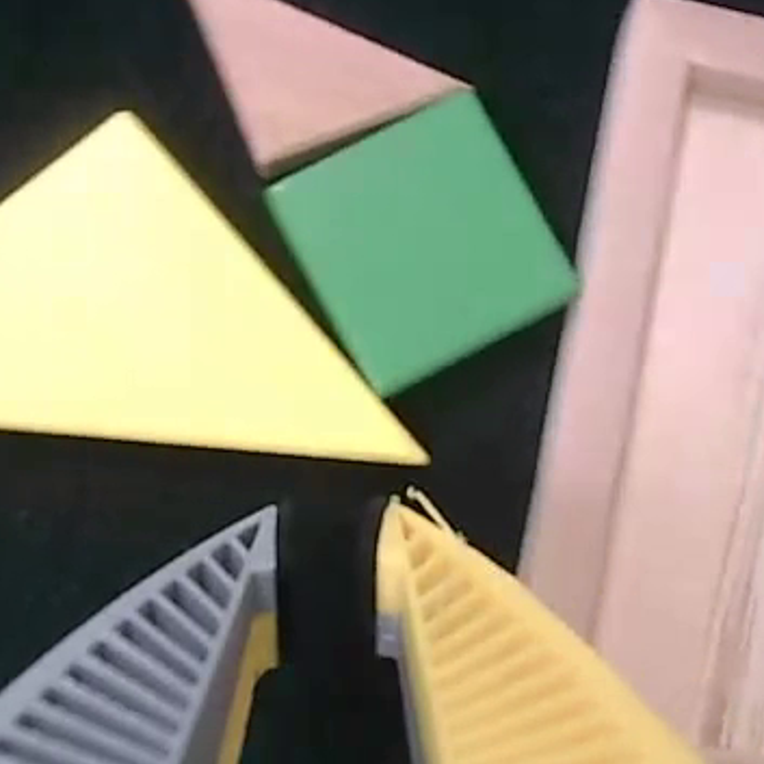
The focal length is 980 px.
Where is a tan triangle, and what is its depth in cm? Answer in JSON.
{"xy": [299, 68], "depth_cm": 16.3}
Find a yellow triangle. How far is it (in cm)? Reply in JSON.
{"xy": [85, 314], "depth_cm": 15.6}
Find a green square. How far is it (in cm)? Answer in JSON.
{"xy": [418, 241], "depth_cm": 15.4}
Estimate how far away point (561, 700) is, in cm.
9.4
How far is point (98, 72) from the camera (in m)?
0.16
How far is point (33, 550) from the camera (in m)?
0.15
